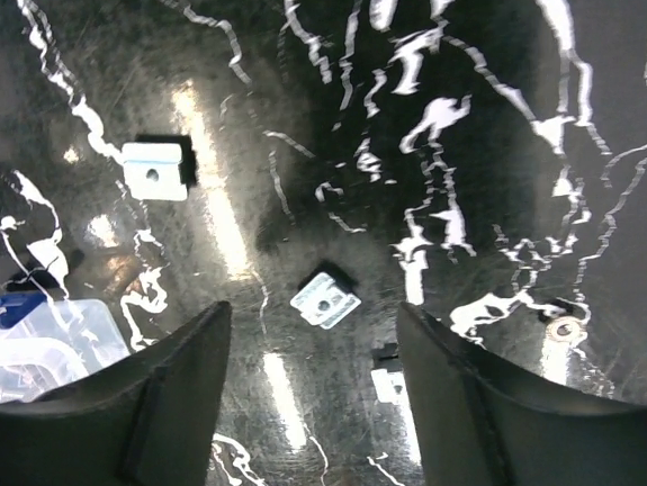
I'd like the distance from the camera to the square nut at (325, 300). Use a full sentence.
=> The square nut at (325, 300) has a depth from the camera of 166 mm.
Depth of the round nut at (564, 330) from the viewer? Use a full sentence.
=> The distance between the lens and the round nut at (564, 330) is 168 mm.
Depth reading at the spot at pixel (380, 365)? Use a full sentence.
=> Looking through the camera, the spot at pixel (380, 365) is about 187 mm away.
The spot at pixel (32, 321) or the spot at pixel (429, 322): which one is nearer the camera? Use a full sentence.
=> In the depth comparison of the spot at pixel (32, 321) and the spot at pixel (429, 322), the closer one is the spot at pixel (429, 322).
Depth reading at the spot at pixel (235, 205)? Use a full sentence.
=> The distance between the lens and the spot at pixel (235, 205) is 158 mm.
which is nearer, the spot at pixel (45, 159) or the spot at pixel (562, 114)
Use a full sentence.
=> Comparing the spot at pixel (45, 159) and the spot at pixel (562, 114), the smaller distance from the camera belongs to the spot at pixel (562, 114).
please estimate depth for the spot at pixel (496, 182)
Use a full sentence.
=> The distance between the camera and the spot at pixel (496, 182) comes out to 146 mm.
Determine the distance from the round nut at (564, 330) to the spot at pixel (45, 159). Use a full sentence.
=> In the real scene, the round nut at (564, 330) and the spot at pixel (45, 159) are separated by 202 mm, point to point.
